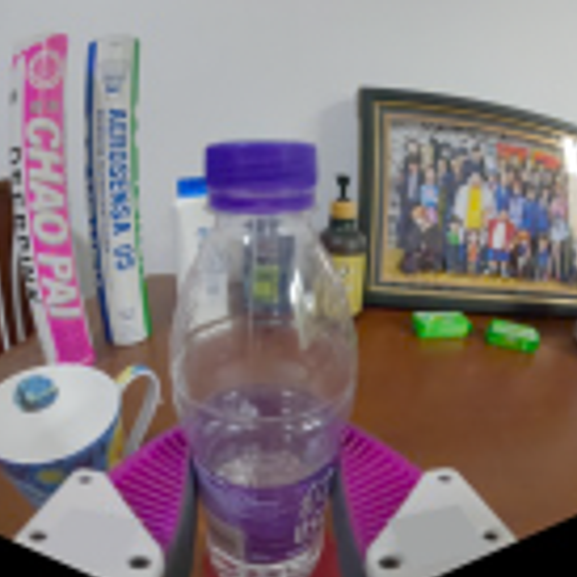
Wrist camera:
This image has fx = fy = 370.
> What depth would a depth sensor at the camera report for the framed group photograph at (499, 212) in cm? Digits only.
51.8
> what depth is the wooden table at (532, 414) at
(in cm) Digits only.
31.1
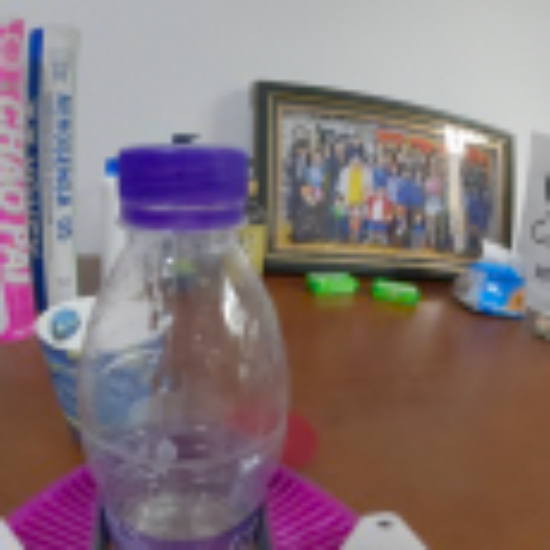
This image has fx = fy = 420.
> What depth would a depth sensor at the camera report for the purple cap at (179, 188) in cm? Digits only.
8.4
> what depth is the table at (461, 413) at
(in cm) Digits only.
39.8
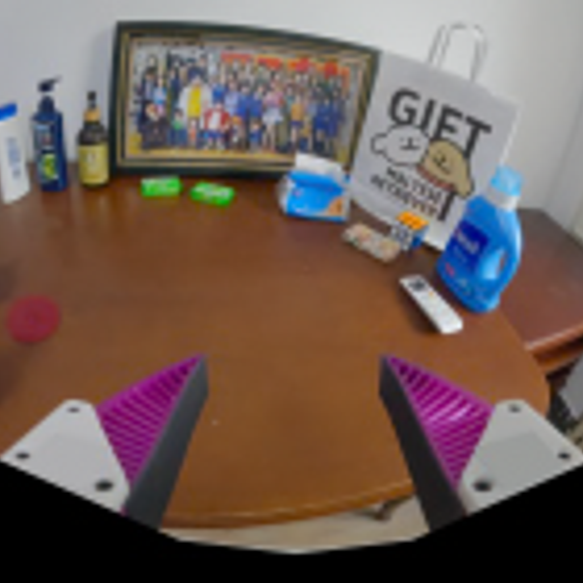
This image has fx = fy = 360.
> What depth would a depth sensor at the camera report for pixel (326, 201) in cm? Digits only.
71.7
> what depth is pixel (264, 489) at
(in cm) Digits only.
33.4
